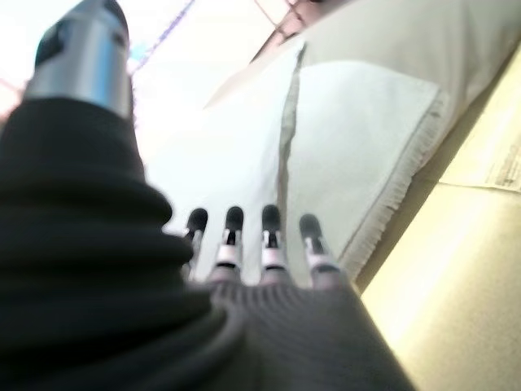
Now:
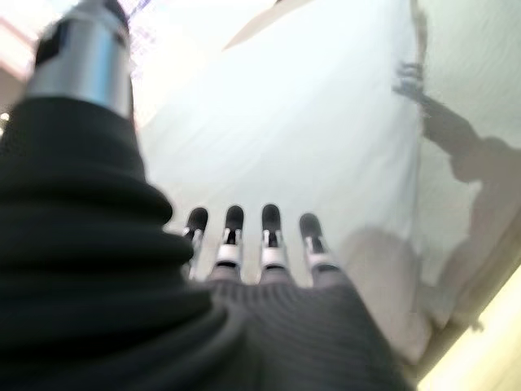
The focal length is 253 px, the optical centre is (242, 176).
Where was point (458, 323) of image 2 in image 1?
hidden
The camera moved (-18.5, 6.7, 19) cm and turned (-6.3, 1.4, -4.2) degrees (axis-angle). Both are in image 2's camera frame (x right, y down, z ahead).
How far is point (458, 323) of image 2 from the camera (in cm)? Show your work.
Same point in image 1: hidden, so can't triangulate
Estimated depth ≈ 38.1 cm
